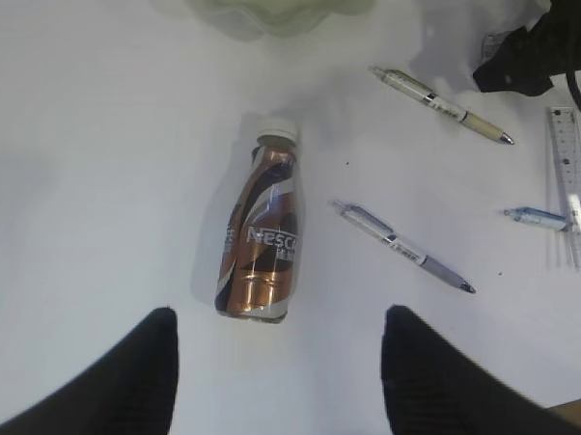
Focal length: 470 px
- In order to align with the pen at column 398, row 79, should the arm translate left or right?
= right
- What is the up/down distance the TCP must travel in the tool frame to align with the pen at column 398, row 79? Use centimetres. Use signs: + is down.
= -3.2
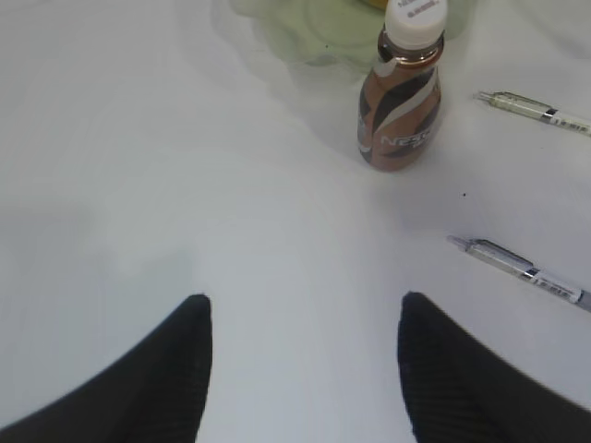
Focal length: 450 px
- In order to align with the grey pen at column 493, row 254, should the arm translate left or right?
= right
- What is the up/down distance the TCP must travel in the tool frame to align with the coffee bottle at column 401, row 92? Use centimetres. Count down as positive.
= -3.7
